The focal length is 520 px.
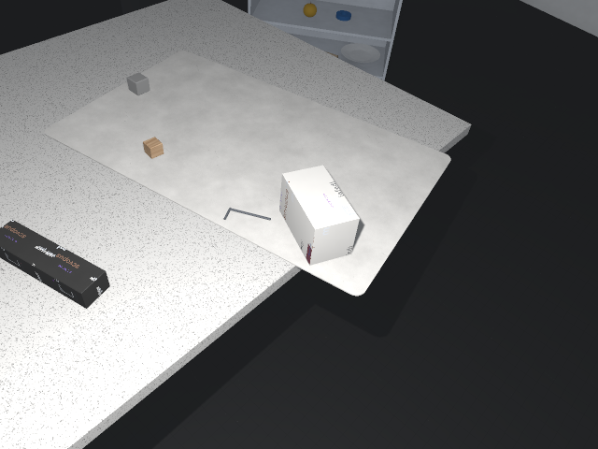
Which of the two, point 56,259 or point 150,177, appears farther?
point 150,177

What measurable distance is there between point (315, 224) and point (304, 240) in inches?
2.19

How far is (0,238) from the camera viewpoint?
726 mm

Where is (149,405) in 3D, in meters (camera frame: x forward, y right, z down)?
(1.506, -0.432, 0.524)

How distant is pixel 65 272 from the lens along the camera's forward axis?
695mm

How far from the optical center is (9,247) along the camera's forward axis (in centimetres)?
71.7

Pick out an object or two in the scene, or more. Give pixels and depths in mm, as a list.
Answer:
- cube (138, 83): 1041 mm
- block (153, 147): 910 mm
- box (49, 263): 704 mm

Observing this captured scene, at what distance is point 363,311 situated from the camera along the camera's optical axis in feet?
5.910

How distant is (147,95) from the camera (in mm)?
1060

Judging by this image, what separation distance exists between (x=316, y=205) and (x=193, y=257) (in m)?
0.199

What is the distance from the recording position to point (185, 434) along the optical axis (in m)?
1.458

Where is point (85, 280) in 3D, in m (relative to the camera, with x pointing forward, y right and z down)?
(0.690, -0.284, 0.074)

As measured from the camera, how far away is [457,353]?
1720 mm

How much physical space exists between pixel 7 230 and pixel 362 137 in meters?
0.633

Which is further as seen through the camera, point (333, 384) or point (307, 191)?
point (333, 384)

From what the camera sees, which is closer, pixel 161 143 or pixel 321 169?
pixel 321 169

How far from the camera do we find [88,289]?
685 millimetres

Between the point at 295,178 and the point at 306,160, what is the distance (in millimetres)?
167
